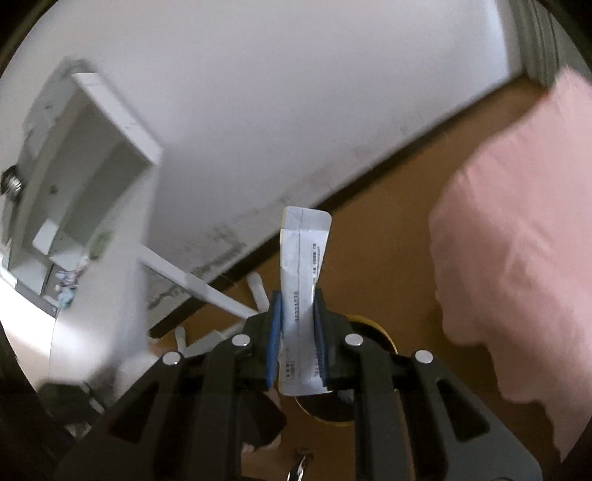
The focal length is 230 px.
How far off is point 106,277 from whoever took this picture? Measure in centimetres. 23.9 cm.
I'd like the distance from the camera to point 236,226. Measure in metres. 0.879 m.
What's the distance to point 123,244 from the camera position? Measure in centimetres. 25.5 cm.
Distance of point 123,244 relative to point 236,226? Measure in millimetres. 628 mm.
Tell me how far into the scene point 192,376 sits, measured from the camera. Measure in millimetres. 61 mm.
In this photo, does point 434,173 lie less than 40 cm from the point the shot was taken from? No.
